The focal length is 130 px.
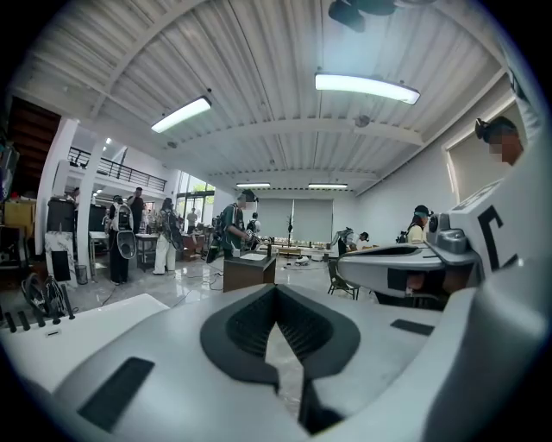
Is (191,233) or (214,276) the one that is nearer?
(214,276)

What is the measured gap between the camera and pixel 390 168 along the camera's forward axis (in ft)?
8.227

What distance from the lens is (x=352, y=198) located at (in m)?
4.626

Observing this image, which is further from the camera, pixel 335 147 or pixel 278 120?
pixel 335 147

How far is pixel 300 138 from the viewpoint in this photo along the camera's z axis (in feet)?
7.618

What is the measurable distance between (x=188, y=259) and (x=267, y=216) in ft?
10.270

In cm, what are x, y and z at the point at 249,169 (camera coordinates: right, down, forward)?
(-76.1, -164.1, 388.9)

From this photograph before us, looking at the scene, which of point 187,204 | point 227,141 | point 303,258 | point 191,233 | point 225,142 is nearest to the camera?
point 227,141

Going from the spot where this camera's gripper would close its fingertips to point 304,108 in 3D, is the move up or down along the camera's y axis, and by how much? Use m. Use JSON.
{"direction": "up", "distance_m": 1.735}

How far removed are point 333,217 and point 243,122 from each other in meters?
4.277

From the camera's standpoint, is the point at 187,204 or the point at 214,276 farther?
the point at 187,204

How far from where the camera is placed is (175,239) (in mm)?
2380

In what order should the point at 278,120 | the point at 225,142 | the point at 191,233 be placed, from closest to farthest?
the point at 278,120, the point at 225,142, the point at 191,233

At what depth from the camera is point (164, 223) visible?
2.227 m

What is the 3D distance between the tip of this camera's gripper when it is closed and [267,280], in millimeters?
2113

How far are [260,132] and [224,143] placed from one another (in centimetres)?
104.2

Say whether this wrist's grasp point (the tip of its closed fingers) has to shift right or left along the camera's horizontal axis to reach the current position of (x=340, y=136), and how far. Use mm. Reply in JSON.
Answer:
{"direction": "right", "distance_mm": 1263}

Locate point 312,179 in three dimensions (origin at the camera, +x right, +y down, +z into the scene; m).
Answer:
(1.336, -1.447, 4.281)

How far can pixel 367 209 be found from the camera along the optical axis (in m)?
4.066

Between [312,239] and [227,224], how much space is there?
383.8 centimetres

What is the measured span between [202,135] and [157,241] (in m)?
2.351

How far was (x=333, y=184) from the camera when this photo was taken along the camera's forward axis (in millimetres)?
3673

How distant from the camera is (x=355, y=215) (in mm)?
4614

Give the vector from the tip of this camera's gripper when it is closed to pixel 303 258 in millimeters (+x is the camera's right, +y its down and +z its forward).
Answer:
(992, 1208, 4200)

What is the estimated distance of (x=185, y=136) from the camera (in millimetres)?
2123

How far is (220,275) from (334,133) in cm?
375.6

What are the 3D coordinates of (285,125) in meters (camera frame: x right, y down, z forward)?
(0.179, -1.554, 1.818)
